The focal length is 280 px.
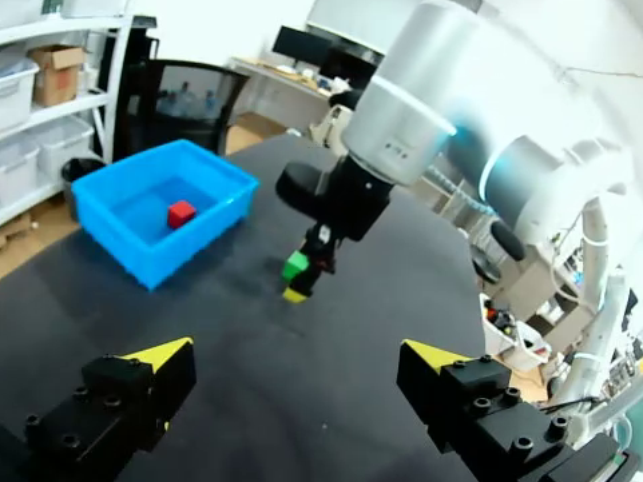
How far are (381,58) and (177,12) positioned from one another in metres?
2.239

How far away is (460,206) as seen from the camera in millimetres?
2697

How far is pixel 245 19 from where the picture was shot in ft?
6.782

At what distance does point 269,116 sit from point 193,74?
7.902 ft

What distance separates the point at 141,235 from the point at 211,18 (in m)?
2.480

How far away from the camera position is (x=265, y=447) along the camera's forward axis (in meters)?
0.208

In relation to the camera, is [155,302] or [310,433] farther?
[155,302]

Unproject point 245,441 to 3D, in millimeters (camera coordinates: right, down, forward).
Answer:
(-66, 186, 205)

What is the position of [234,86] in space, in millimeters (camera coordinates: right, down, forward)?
(-351, -651, 1011)

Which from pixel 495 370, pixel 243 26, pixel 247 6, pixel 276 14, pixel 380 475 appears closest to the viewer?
pixel 495 370

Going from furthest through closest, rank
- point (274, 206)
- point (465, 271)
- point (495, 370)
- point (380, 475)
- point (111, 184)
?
point (465, 271) → point (274, 206) → point (111, 184) → point (380, 475) → point (495, 370)

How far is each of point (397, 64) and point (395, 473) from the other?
16.45 inches

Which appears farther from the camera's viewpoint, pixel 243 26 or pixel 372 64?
pixel 372 64

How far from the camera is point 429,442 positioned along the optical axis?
0.901ft

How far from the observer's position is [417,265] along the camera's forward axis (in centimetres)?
58.8

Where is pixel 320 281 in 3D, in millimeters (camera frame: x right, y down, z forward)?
(-2, 60, 421)

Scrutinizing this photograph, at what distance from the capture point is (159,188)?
0.407 metres

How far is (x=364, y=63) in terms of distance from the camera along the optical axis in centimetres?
253.5

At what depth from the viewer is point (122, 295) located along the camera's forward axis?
0.254 metres

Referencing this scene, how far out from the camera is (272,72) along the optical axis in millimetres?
2269

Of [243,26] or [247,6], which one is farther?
[243,26]

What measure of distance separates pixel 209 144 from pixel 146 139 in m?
0.310

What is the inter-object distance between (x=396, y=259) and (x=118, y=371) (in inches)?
21.58
